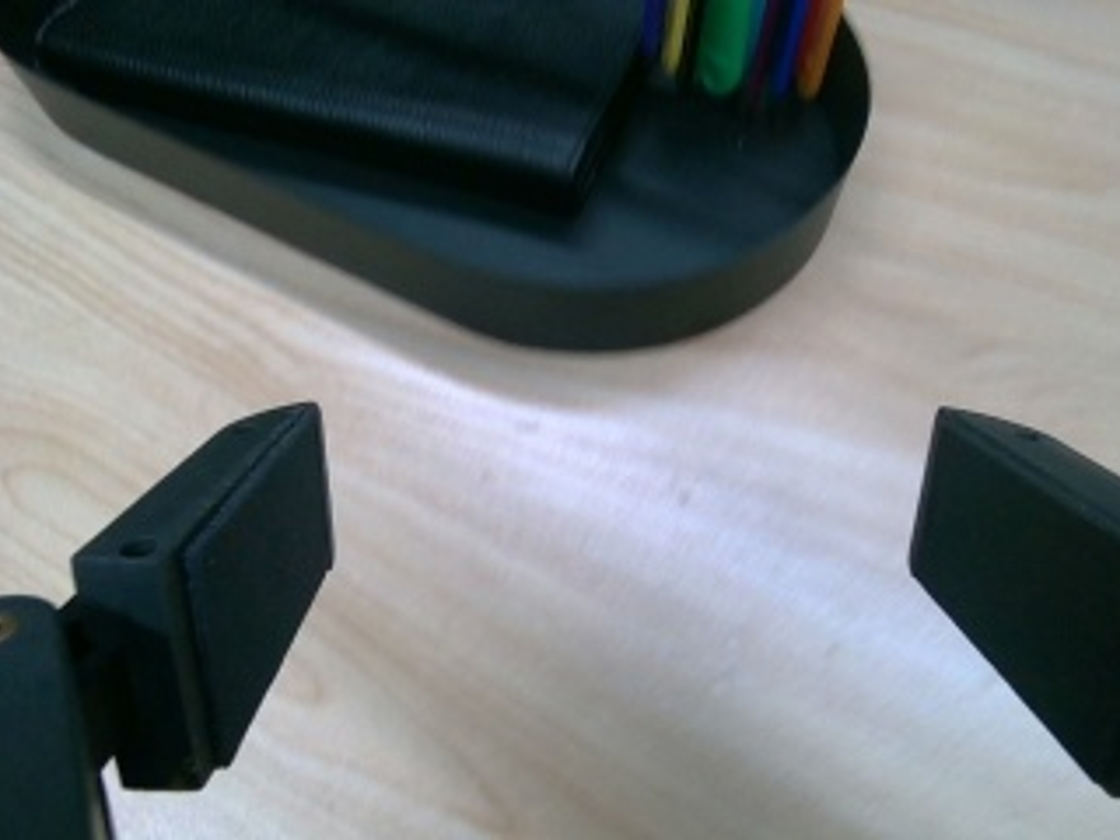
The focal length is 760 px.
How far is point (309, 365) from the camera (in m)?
0.20
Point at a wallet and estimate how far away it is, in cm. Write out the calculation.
Position in the image: (460, 92)
Opposite edges: (138, 105), (624, 105)
Apparent span = 624 - 138 = 486 px
Physical span ~ 15.5 cm
Distance = focal length * physical span / apparent span = 760 * 15.5 / 486 = 24.2 cm
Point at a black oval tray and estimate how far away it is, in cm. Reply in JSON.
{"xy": [698, 229], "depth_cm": 21.8}
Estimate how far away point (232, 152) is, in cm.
23.7
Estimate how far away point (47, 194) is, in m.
0.23
